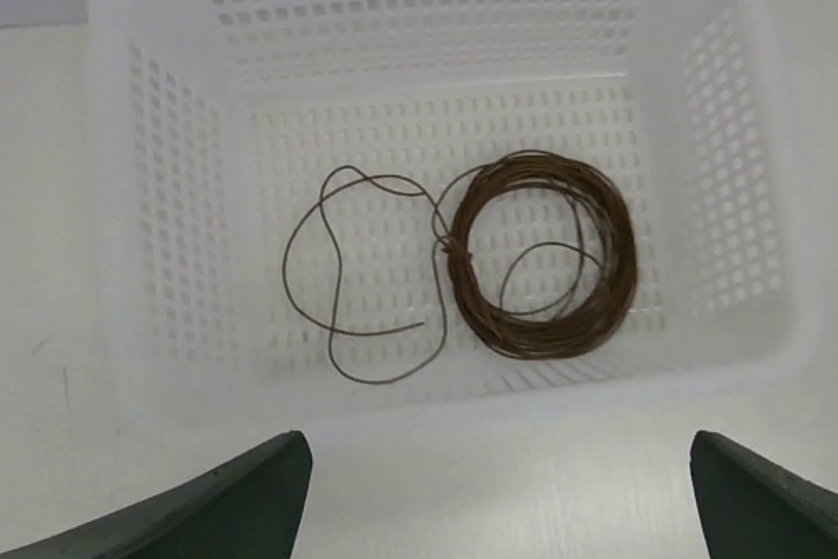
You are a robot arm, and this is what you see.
On which side, left or right, of the fingers is the white basket at column 246, row 77? Tell me briefly.
Left, that's it.
Need depth of the white basket at column 246, row 77 from the camera. Tell me briefly.
40.5 cm.
